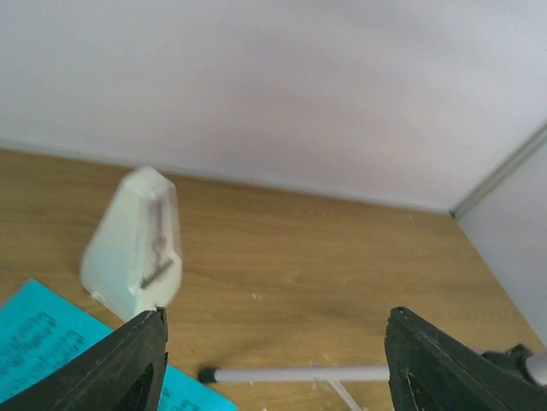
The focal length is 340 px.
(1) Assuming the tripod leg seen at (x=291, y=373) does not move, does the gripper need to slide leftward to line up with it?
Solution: no
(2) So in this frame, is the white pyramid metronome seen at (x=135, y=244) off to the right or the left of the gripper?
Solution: left
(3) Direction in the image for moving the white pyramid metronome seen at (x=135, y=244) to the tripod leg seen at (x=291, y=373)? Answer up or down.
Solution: down
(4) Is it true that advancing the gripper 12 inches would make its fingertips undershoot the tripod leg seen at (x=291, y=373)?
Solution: no
